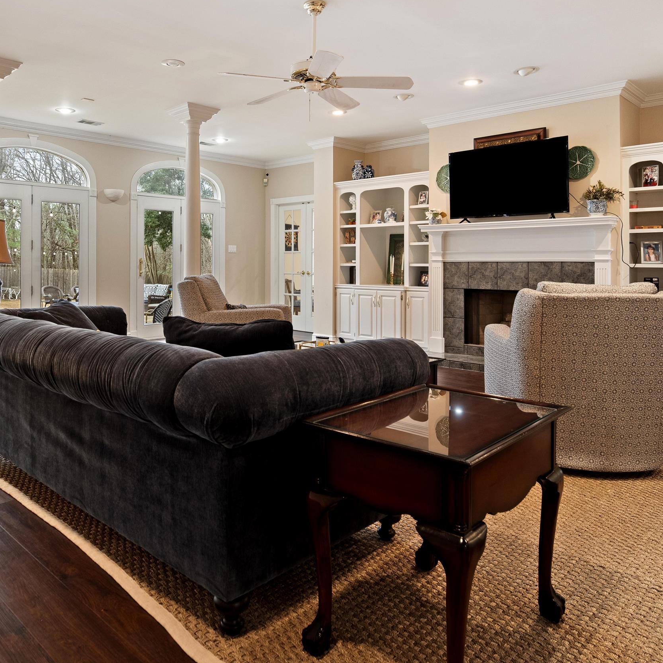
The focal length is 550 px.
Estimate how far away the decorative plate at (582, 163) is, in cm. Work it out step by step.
Opposite edges: (579, 145), (579, 180)
True size ≈ 34.0 cm
Size in the image = 180 - 145 = 35 px
Depth = focal length × true size / size in the image = 550 × 34.0 / 35 = 534.3 cm
